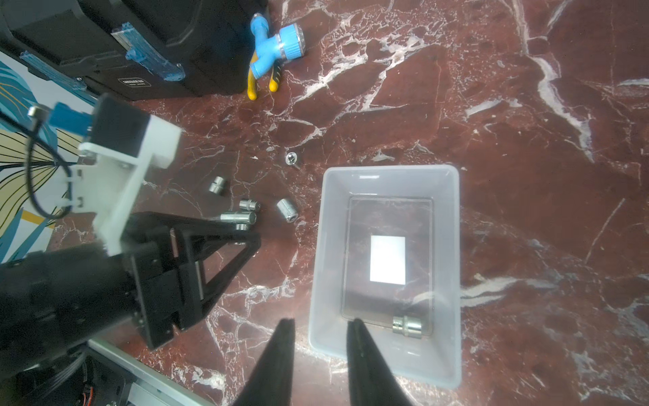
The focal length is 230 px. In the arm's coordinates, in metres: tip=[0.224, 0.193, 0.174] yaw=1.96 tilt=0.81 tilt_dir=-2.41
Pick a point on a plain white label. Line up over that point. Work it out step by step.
Plain white label: pixel (386, 247)
Spot straight below the gripper: (370, 296)
Gap right in the image ≈ 0.019 m
Gap up in the image ≈ 0.047 m
Image right, in the arm's axes = (cos(yaw), sin(yaw)) = (cos(1.96), sin(1.96)) = (-0.379, 0.925)
Image up, in the arm's axes = (-sin(yaw), cos(yaw)) = (-0.925, -0.379)
Move = gap right × image right + gap up × image up = 0.019 × (-0.379, 0.925) + 0.047 × (-0.925, -0.379) = (-0.051, 0.000) m
Goal = tip + move = (0.224, 0.193) + (-0.051, 0.000) = (0.173, 0.193) m
Distance to move = √((-0.051)² + 0.000²) = 0.051 m
Lined up before the move (within 0.02 m)? 0.051 ≥ 0.02, so no
